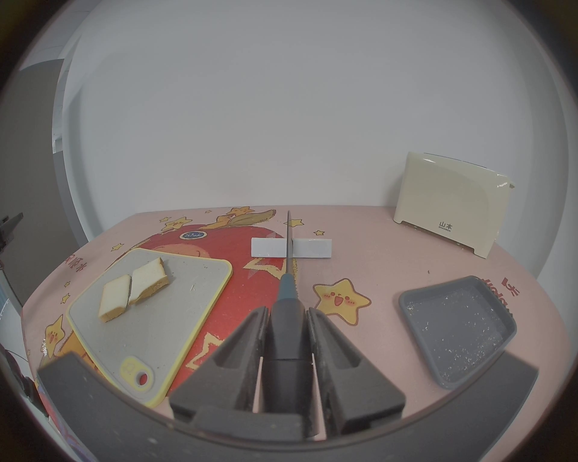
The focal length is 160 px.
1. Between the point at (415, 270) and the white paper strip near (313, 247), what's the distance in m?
0.149
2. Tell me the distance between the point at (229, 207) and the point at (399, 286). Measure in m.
0.435
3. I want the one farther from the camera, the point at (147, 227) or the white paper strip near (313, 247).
point at (147, 227)
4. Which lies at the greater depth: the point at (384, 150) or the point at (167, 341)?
point at (384, 150)
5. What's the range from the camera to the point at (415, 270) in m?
0.177
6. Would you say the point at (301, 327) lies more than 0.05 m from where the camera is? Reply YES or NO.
YES.
